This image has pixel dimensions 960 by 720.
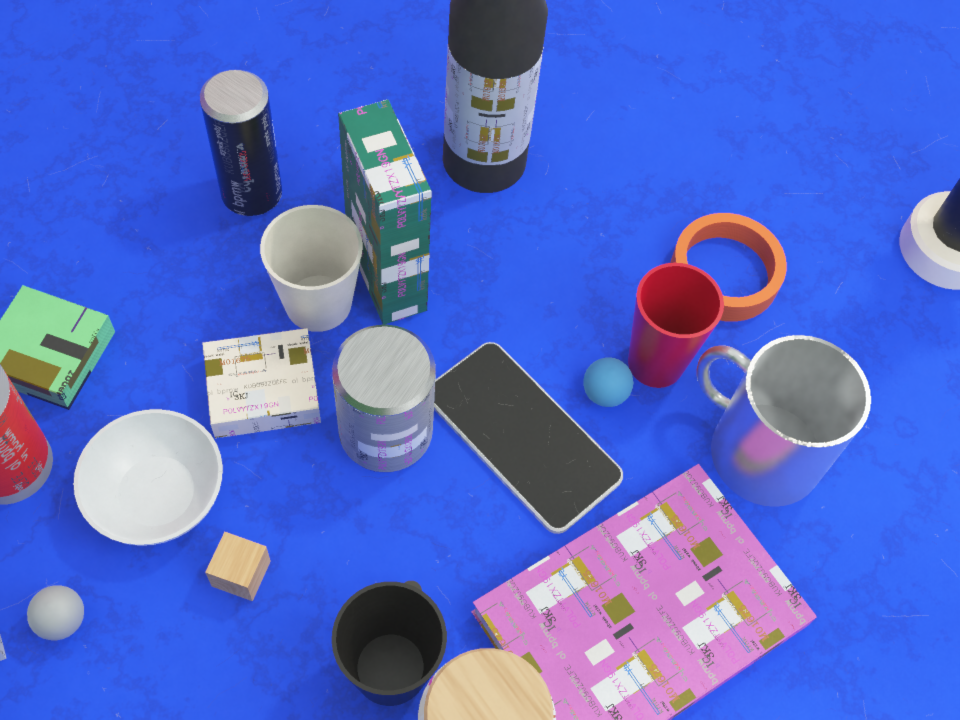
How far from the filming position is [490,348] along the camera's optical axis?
0.998 m

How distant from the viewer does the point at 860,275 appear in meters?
1.063

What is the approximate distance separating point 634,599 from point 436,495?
0.562 ft

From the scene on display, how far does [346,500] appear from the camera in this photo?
937 millimetres

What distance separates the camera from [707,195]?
43.09 inches

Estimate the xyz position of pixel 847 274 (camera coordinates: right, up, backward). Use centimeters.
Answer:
(32.1, 7.5, -106.2)

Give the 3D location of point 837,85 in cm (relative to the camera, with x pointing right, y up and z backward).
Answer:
(34.2, 26.2, -116.5)

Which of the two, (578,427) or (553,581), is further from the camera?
(578,427)

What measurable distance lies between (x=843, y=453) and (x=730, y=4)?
19.14 inches

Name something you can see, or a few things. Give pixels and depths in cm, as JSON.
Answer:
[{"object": "can", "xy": [242, 141], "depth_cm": 96.2}, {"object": "ball", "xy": [608, 382], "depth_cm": 95.6}]

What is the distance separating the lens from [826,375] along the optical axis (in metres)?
0.923

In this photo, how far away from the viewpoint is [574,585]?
89.0 centimetres

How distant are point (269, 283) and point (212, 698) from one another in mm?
345

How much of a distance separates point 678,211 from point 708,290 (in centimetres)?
16.6

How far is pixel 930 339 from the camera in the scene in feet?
3.398

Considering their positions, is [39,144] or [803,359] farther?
[39,144]

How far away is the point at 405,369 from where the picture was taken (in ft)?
2.854

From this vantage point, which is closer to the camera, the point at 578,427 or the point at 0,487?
the point at 0,487
